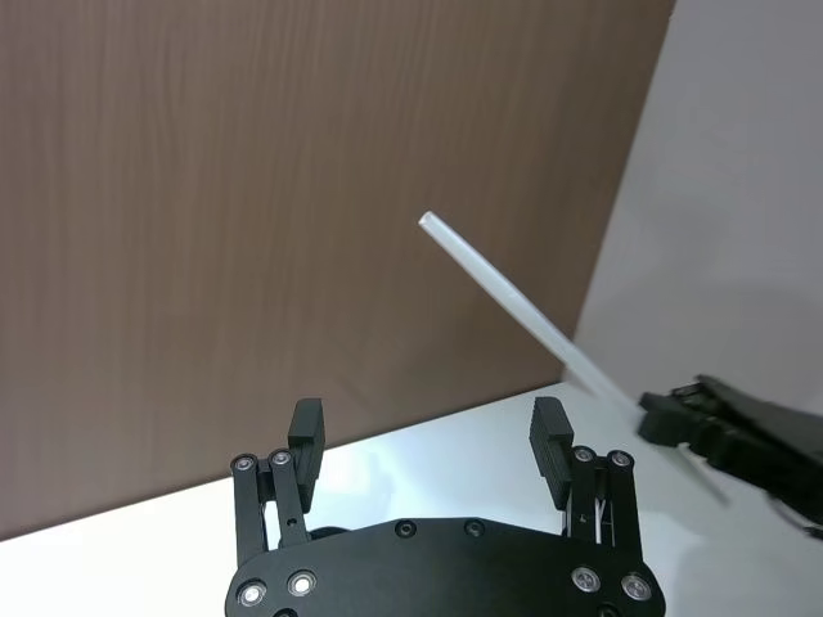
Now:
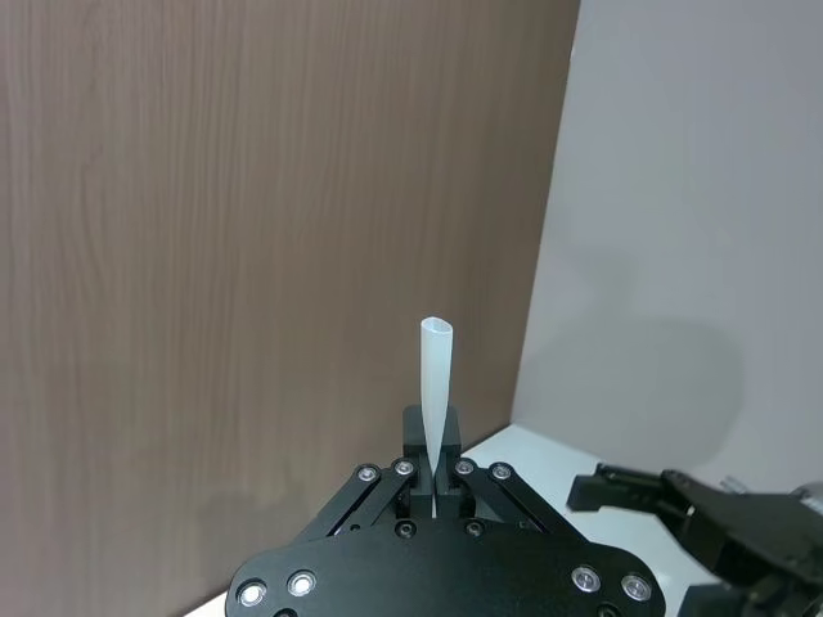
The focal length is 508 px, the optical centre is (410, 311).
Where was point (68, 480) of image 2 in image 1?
[131, 322]
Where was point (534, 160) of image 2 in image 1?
[621, 102]
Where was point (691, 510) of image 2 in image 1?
[720, 410]
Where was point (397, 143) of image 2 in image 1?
[475, 56]
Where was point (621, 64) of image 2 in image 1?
[735, 0]
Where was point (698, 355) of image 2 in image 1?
[774, 326]
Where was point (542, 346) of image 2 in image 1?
[603, 304]
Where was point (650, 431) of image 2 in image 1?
hidden
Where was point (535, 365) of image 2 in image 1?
[594, 323]
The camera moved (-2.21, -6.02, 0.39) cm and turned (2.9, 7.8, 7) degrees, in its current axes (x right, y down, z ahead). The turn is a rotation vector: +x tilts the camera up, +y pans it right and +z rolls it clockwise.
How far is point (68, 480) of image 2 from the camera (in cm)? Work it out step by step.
Same point in image 1: (131, 322)
Lens distortion: small
Corrected for the turn = (131, 322) rotated by (-2.9, -7.8, -7) degrees = (37, 392)
Parallax in y = 392 - 480 = -88 px
Pixels from centre = 392 - 311 = 81 px
Depth = (focal length · move down - pixels from centre · move ahead) / parallax = (508 · (-6.02) - 81 · 0.39) / (-88) = (-3058.16 - 31.59) / (-88) = -3089.75 / (-88) = 35.1 cm
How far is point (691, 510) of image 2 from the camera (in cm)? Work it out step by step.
Same point in image 1: (720, 410)
Lens distortion: small
Corrected for the turn = (720, 410) rotated by (-2.9, -7.8, -7) degrees = (645, 397)
Parallax in y = 397 - 510 = -113 px
Pixels from centre = 397 - 311 = 86 px
Depth = (focal length · move down - pixels from centre · move ahead) / parallax = (508 · (-6.02) - 86 · 0.39) / (-113) = (-3058.16 - 33.54) / (-113) = -3091.7 / (-113) = 27.4 cm
